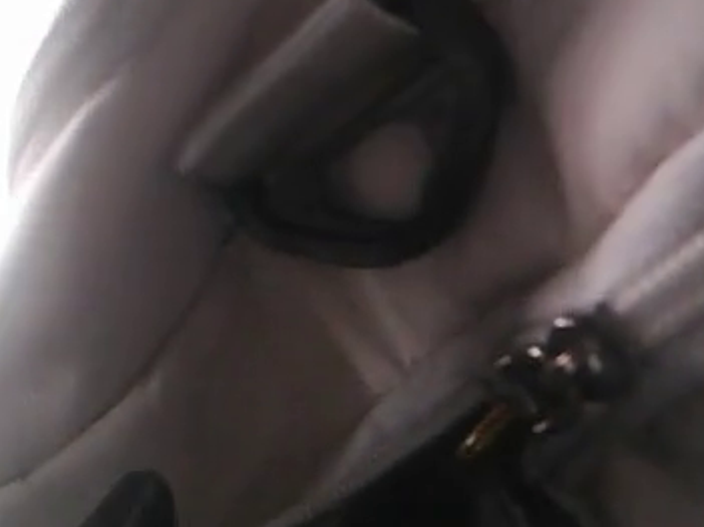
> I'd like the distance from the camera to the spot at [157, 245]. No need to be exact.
5 in
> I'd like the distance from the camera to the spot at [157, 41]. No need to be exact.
5 in
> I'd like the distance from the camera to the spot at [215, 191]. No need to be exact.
6 in
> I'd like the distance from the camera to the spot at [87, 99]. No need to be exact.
5 in
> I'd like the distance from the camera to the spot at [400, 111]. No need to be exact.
5 in
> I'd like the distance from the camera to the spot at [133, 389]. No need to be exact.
5 in
